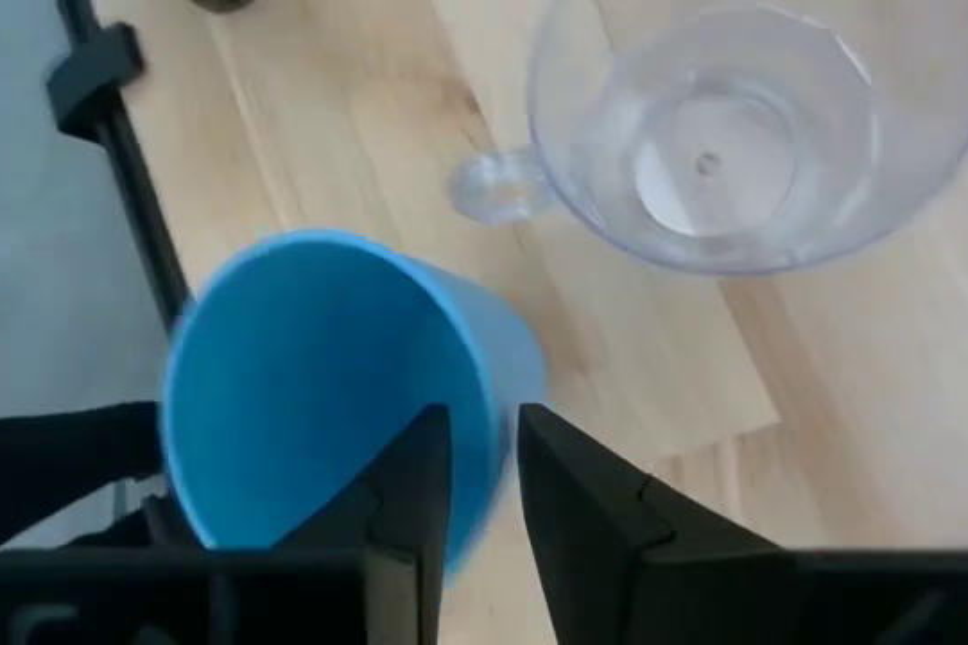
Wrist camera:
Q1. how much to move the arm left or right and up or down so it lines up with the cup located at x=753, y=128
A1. In the wrist camera view, aligning the jaws with the cup located at x=753, y=128 takes a move of 8.6 centimetres to the right and 5.0 centimetres up.

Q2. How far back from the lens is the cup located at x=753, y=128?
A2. The picture puts the cup located at x=753, y=128 at a depth of 17.5 centimetres.

